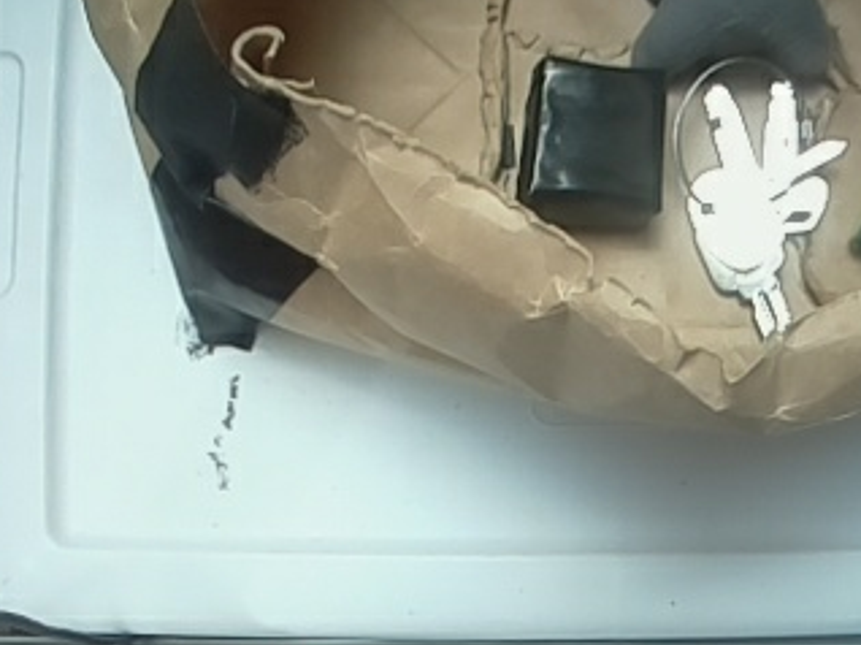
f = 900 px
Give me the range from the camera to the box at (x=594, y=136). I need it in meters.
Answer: 0.267 m
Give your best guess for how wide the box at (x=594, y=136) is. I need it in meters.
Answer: 0.042 m
